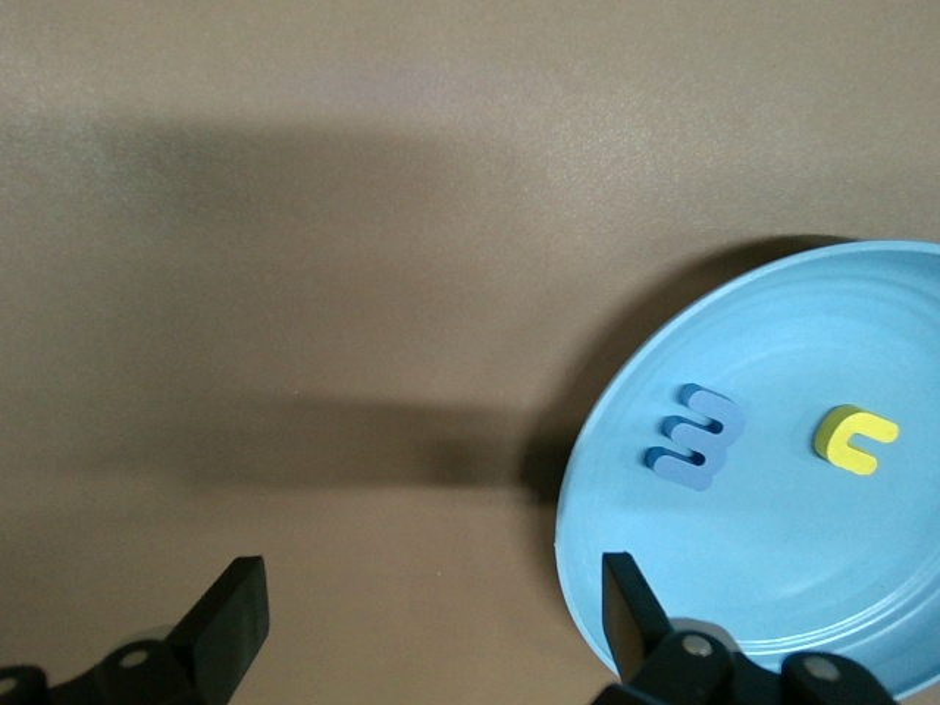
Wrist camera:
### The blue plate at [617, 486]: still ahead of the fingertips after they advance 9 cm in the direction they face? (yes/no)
No

